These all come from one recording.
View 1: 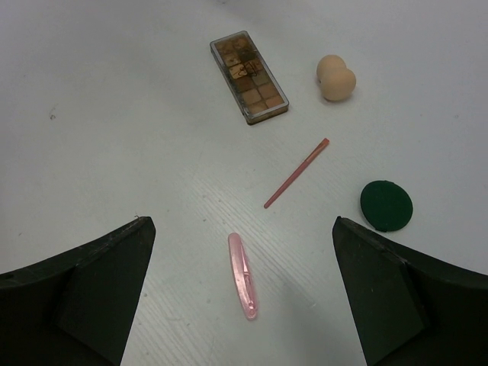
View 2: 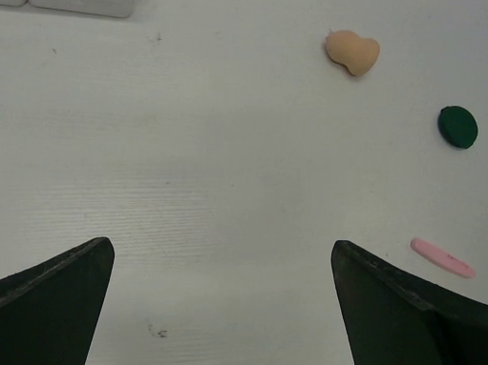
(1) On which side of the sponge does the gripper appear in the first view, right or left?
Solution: left
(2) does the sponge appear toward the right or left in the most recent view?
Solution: right
